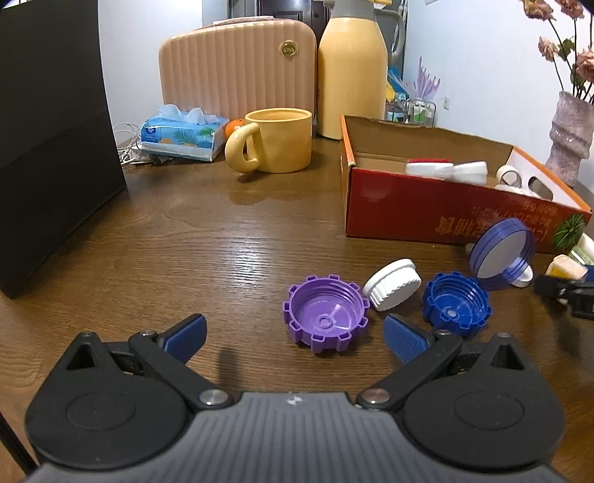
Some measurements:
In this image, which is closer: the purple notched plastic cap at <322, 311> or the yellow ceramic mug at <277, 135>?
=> The purple notched plastic cap is the nearer one.
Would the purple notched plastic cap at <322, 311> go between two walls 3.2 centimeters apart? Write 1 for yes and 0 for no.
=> 0
